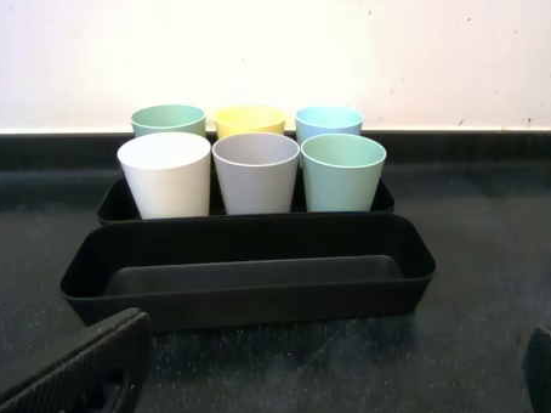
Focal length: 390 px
Edge to edge, the green cup near 344,150 spans 6.9 cm.
From the lens, the green cup near 344,150 is about 40.6 cm away.
